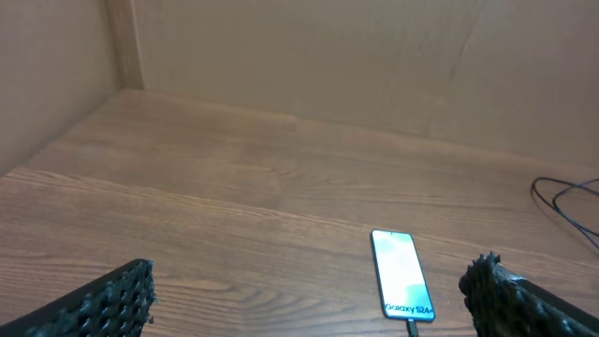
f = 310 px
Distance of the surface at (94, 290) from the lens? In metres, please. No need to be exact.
0.07
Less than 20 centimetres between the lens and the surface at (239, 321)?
No.
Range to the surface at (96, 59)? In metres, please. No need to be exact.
0.76
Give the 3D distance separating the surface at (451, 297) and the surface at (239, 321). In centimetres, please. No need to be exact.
33
